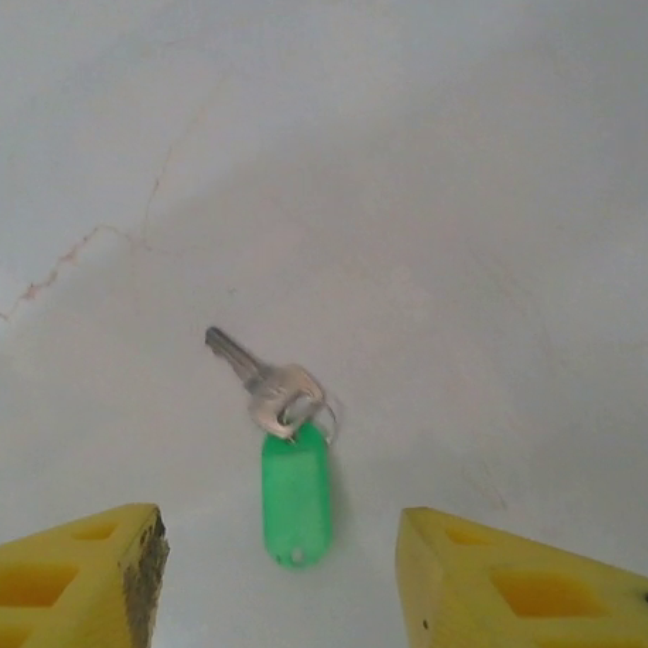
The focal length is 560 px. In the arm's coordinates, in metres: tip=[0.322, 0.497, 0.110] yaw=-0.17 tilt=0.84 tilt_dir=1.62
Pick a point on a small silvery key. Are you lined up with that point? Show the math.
Small silvery key: pixel (273, 389)
Spot straight below the gripper: (347, 531)
Error right in the image: about -0.025 m
Error up in the image: about 0.049 m
Image right, in the arm's axes = (cos(yaw), sin(yaw)) = (cos(-0.17), sin(-0.17)) = (0.986, -0.169)
Image up, in the arm's axes = (-sin(yaw), cos(yaw)) = (0.169, 0.986)
Move = error right * image right + error up * image up = -0.025 * (0.986, -0.169) + 0.049 * (0.169, 0.986) = (-0.016, 0.053) m
Target = tip + move = (0.322, 0.497) + (-0.016, 0.053) = (0.306, 0.550) m
Distance to move = sqrt((-0.016)^2 + 0.053^2) = 0.055 m
Lined up (within 0.02 m)? 0.055 >= 0.02, so no
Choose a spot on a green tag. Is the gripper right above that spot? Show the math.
Green tag: pixel (296, 495)
Spot straight below the gripper: (347, 531)
Error right in the image: about -0.015 m
Error up in the image: about 0.011 m
Image right, in the arm's axes = (cos(yaw), sin(yaw)) = (cos(-0.17), sin(-0.17)) = (0.986, -0.169)
Image up, in the arm's axes = (-sin(yaw), cos(yaw)) = (0.169, 0.986)
Move = error right * image right + error up * image up = -0.015 * (0.986, -0.169) + 0.011 * (0.169, 0.986) = (-0.013, 0.013) m
Target = tip + move = (0.322, 0.497) + (-0.013, 0.013) = (0.309, 0.510) m
Distance to move = sqrt((-0.013)^2 + 0.013^2) = 0.018 m
Lined up (within 0.02 m)? 0.018 < 0.02, so yes
